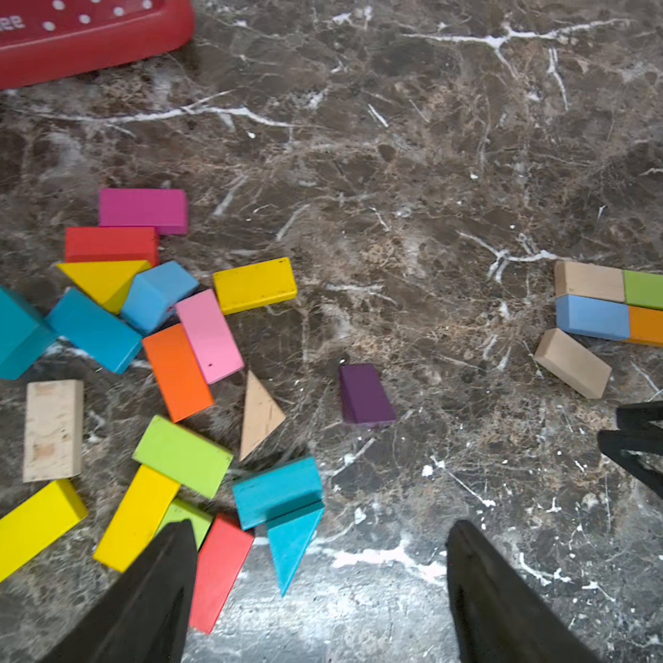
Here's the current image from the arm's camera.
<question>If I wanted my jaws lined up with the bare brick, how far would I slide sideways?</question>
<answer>Right 21.8 cm.</answer>
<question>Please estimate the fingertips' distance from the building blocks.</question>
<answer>20.1 cm.</answer>
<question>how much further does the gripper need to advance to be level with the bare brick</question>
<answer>20.7 cm.</answer>
